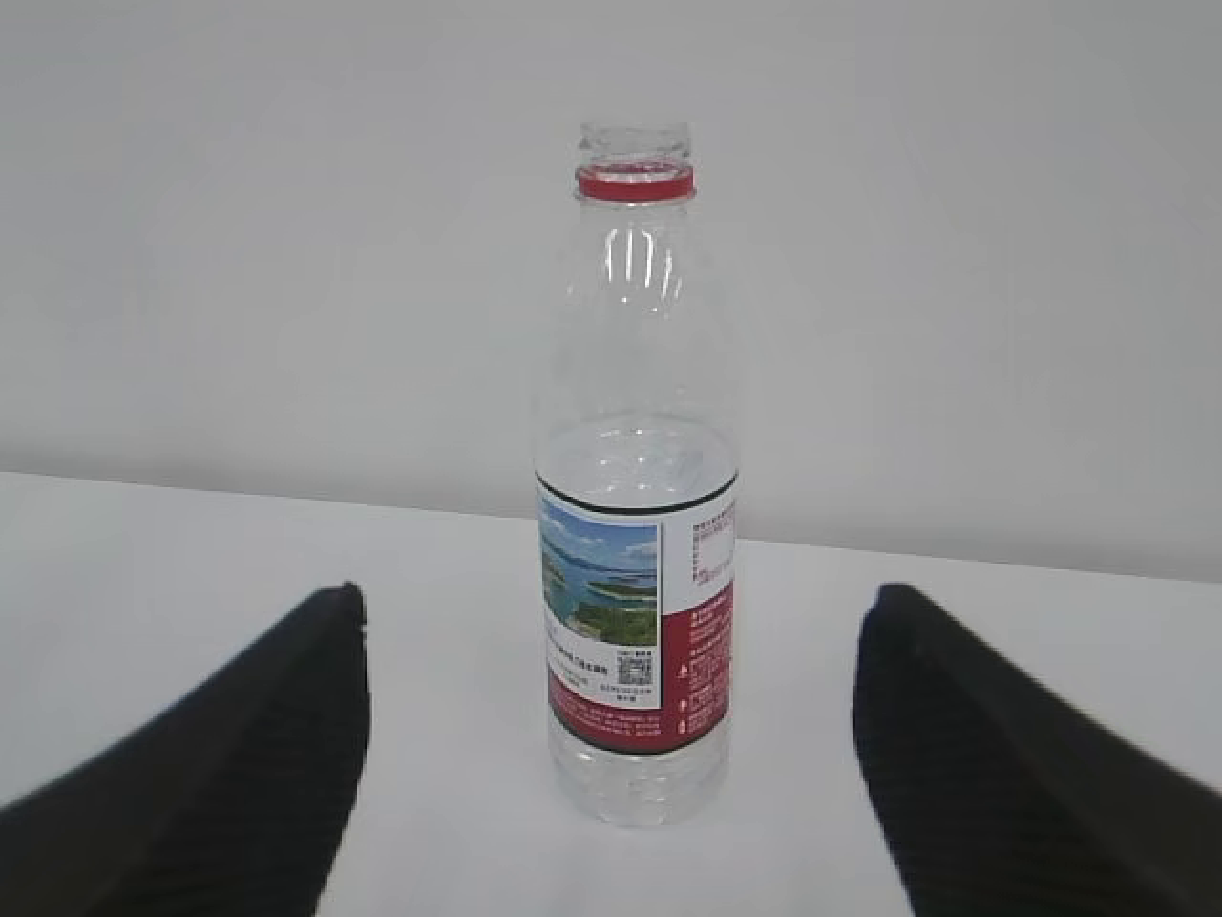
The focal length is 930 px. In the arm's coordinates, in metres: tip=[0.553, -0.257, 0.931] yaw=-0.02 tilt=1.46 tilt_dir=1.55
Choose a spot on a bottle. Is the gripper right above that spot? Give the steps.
Bottle: at (642, 518)
Spot straight below the gripper: below the image
Offset right in the image ≈ 0.013 m
Offset up in the image ≈ 0.121 m
Image right, in the arm's axes = (cos(yaw), sin(yaw)) = (cos(-0.02), sin(-0.02)) = (1.000, -0.020)
Image up, in the arm's axes = (-sin(yaw), cos(yaw)) = (0.020, 1.000)
Move = offset right × image right + offset up × image up = 0.013 × (1.000, -0.020) + 0.121 × (0.020, 1.000) = (0.015, 0.121) m
New position = tip + move = (0.553, -0.257) + (0.015, 0.121) = (0.568, -0.136) m
Distance to move = √(0.015² + 0.121²) = 0.122 m
Lined up (within 0.02 m)? 0.122 ≥ 0.02, so no
